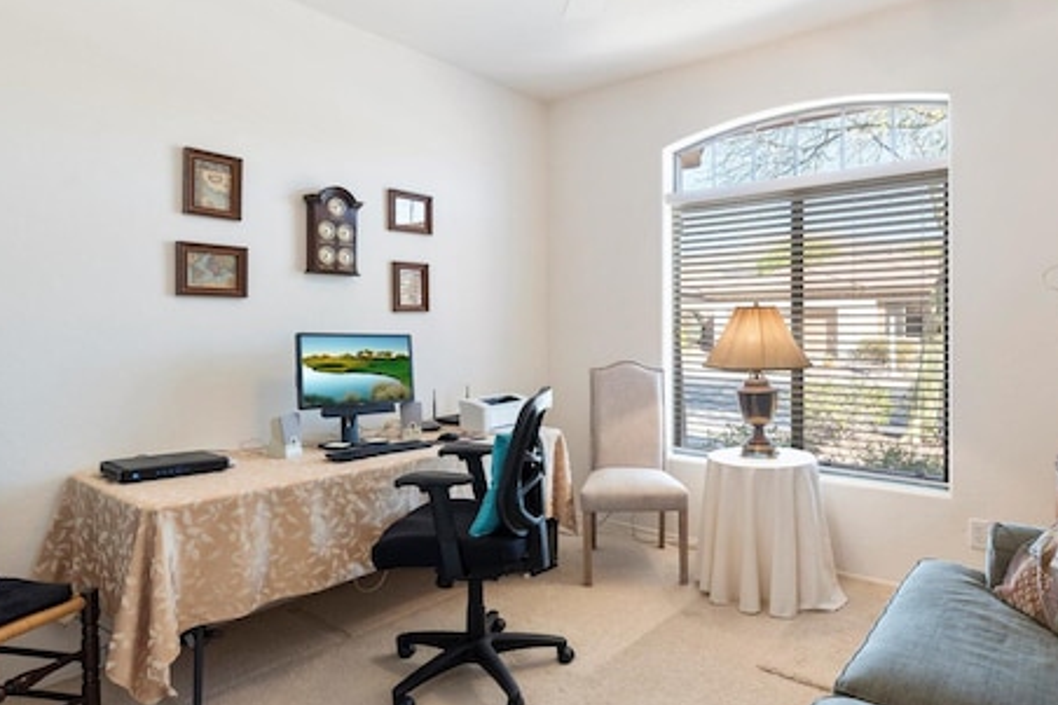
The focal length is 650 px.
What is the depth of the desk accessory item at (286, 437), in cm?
260.9
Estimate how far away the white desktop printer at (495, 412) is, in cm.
314.3
